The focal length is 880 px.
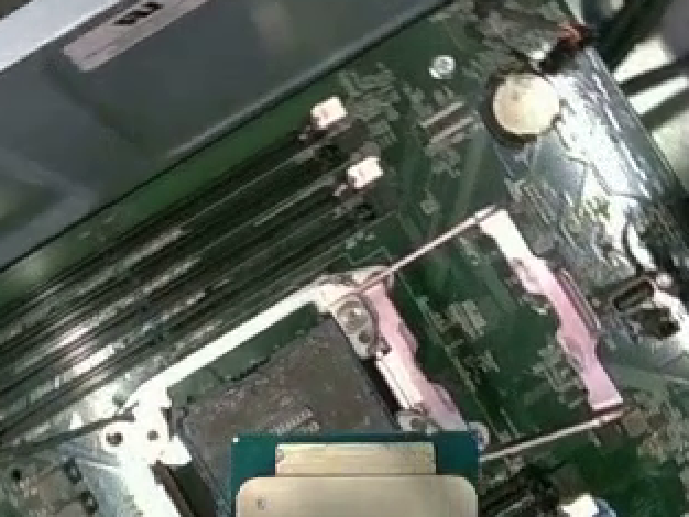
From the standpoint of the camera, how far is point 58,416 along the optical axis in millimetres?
266

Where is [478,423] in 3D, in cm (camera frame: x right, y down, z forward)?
(4.0, 5.0, 26.8)

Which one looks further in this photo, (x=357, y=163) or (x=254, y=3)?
(x=357, y=163)

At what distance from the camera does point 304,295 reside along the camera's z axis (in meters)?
0.268

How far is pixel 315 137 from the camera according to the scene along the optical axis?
0.870 feet

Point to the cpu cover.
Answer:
[573, 331]

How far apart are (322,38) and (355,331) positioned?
0.283ft

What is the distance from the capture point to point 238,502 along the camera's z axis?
0.509ft

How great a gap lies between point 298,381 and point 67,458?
7.5cm

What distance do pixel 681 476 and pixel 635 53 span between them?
5.35 inches

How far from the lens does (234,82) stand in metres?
0.234

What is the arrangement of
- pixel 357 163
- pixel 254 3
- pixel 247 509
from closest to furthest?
pixel 247 509
pixel 254 3
pixel 357 163

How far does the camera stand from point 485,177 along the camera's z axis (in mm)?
273

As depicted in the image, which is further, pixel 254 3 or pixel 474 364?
pixel 474 364

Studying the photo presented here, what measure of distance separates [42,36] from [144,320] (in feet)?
0.508

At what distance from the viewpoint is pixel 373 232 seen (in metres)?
0.272

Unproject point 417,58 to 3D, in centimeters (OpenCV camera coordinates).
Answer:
(2.3, -6.3, 27.4)

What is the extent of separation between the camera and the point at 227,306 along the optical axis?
0.879 feet
